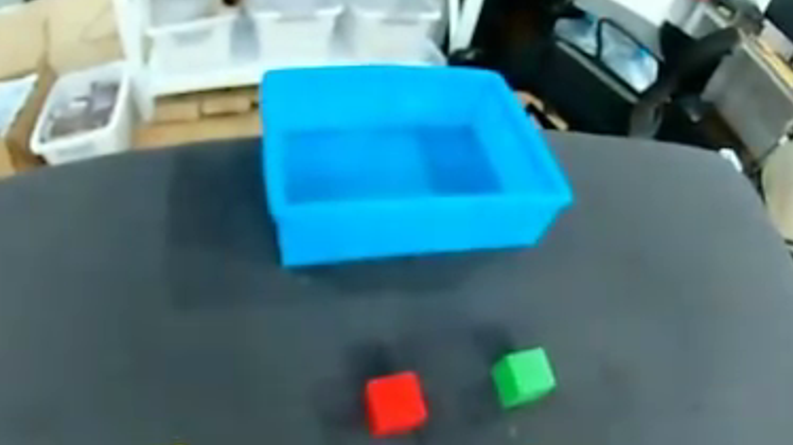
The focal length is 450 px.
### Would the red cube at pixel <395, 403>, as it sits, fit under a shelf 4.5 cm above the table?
yes

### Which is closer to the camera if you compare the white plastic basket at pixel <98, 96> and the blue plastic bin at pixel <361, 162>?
the blue plastic bin

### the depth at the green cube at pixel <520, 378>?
about 28.3 cm

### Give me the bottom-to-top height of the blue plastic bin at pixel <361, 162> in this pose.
about 7.0 cm

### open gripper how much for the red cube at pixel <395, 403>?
about 3.5 cm

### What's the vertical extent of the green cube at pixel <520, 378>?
about 2.8 cm

